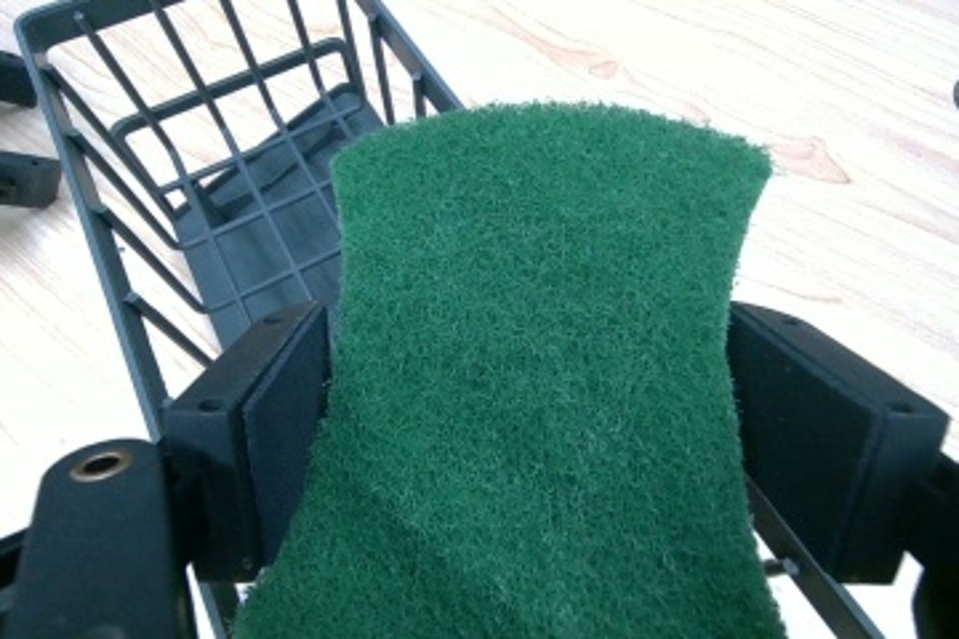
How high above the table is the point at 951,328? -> around 0.000 m
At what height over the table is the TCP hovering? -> around 0.102 m
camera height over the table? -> around 0.206 m
